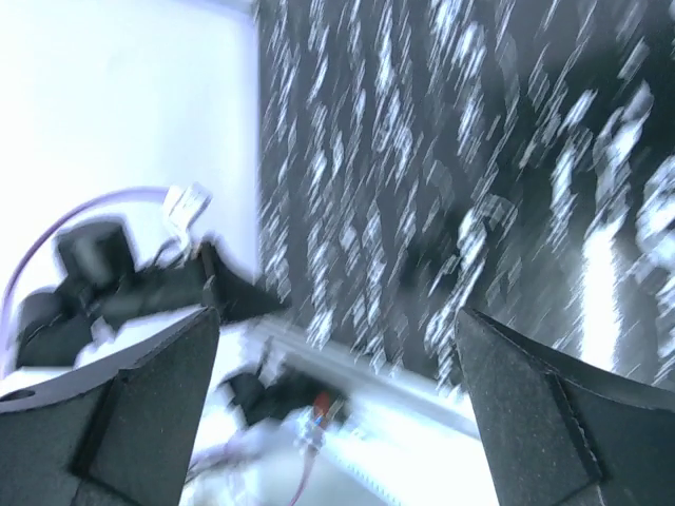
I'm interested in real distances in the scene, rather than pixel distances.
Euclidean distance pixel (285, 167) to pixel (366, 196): 0.250 m.
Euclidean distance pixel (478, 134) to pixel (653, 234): 0.188 m.
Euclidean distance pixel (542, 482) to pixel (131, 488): 0.087 m.
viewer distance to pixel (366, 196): 0.577 m.
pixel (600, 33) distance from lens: 0.330 m.
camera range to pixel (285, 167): 0.768 m.
